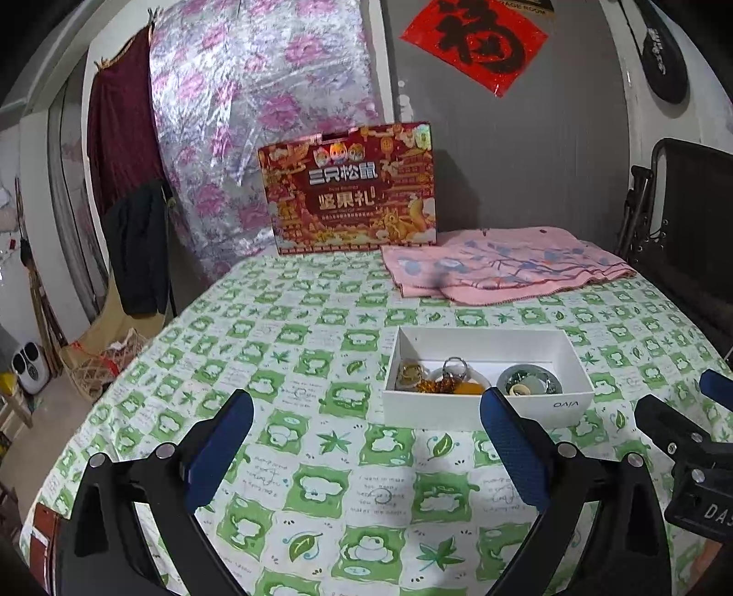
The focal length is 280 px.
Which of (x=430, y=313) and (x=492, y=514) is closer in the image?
(x=492, y=514)

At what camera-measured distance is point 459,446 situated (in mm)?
207

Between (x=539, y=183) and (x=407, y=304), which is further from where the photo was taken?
(x=539, y=183)

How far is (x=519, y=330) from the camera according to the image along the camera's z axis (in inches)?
10.28

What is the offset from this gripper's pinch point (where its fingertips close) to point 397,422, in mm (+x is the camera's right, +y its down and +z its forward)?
(26, 60, 99)

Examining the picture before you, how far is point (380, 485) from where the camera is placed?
18.5 cm

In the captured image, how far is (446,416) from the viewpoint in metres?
0.213

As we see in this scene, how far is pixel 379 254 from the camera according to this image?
1.942 ft

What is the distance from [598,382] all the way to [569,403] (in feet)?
0.324

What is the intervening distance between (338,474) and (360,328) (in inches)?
7.95

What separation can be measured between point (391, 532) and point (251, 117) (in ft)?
3.001

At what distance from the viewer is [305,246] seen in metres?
0.670

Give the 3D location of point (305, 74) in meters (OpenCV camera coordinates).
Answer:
(-0.164, -0.631, 0.535)

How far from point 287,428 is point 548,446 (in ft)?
0.733

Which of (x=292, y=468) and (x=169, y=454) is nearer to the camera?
(x=169, y=454)

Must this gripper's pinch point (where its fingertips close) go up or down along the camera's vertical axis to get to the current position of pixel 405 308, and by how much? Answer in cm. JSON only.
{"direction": "up", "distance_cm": 4.0}

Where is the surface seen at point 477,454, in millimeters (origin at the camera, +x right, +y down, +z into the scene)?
(90, 116, 198)

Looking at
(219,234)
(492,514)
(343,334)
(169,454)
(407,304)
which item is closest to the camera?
(169,454)

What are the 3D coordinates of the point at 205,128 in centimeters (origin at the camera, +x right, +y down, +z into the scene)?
(-50.6, -57.2, 63.2)

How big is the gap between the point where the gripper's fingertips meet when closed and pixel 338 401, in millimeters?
145

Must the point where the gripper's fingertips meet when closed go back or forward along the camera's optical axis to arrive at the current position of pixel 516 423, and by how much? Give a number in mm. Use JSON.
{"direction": "back", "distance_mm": 49}

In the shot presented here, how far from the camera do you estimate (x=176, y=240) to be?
0.844 m

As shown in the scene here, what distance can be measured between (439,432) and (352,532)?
113 mm

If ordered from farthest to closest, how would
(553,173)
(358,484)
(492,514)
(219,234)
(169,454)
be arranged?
(219,234)
(553,173)
(358,484)
(492,514)
(169,454)

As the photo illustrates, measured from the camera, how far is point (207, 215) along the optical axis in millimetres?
782

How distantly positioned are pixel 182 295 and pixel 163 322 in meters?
0.221

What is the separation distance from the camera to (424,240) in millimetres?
607
